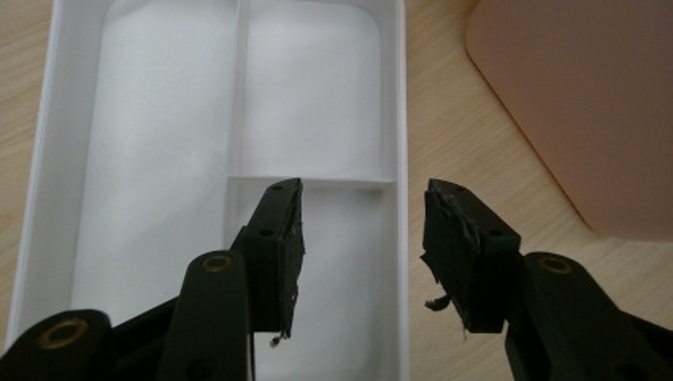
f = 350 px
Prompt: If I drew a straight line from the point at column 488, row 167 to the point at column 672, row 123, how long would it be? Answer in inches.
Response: It's about 3.2 inches.

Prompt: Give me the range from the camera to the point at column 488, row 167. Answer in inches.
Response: Around 7.4 inches.

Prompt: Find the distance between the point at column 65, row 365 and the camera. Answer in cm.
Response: I'd estimate 4.9 centimetres.

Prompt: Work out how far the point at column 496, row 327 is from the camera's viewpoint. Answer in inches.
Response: Its depth is about 3.1 inches.

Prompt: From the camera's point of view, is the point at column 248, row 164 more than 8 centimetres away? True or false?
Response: True.

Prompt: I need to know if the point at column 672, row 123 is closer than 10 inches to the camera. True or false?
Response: True.

